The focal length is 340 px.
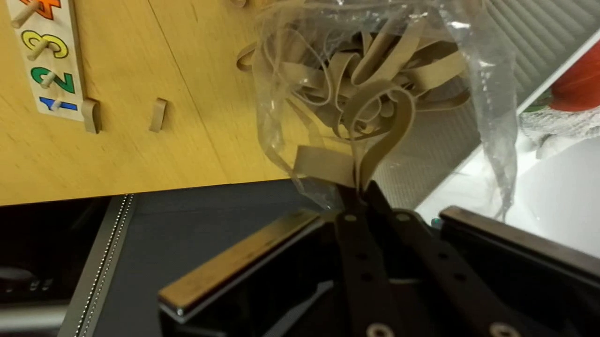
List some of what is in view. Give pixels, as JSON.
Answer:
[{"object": "looped tan band", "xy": [323, 164]}]

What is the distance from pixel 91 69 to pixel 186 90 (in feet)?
0.337

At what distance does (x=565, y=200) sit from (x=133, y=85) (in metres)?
0.574

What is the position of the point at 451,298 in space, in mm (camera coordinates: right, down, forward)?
(35, 30, 79)

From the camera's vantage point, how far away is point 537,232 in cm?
49.2

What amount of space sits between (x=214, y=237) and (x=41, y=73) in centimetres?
31.1

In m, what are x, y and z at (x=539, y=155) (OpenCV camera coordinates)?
(0.318, -0.018, 0.455)

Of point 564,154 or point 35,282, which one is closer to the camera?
point 564,154

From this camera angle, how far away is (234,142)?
47.3 cm

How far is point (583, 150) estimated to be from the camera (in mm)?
445

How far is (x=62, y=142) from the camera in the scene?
469mm

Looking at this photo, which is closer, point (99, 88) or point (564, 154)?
point (99, 88)

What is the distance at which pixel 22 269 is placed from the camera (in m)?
1.483

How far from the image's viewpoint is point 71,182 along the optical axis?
536 millimetres

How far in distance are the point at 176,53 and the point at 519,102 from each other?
32.1 cm

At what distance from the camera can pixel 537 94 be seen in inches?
8.66

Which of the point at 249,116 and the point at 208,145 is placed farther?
the point at 208,145

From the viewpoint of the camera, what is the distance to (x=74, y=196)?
56.7cm
